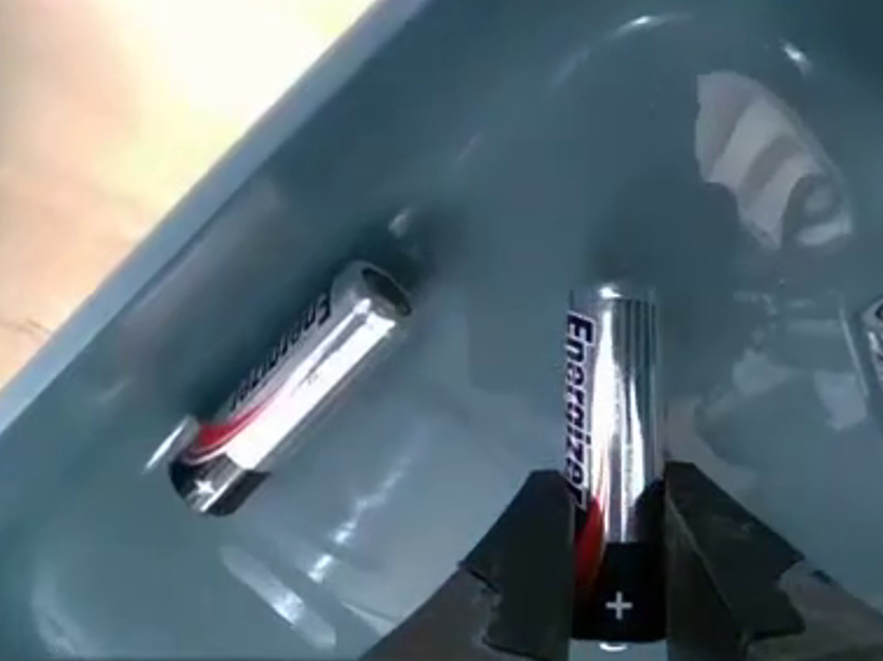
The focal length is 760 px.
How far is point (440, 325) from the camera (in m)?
0.121
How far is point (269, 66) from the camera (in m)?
0.112
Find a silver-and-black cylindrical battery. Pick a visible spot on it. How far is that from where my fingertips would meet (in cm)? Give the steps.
Where the fingertips would meet: pixel (588, 512), depth: about 10.9 cm
Silver-and-black cylindrical battery: pixel (613, 409), depth: about 9.7 cm
Ahead = object depth - fingertip depth = 9.7 - 10.9 = -1.2 cm
Right of the fingertips: about 0.2 cm
Down from the fingertips: about -1.5 cm
Distance = sqrt(ahead^2 + right^2 + down^2) = sqrt((-1.2)^2 + 0.2^2 + (-1.5)^2) = 1.9 cm
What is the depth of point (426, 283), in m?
0.119
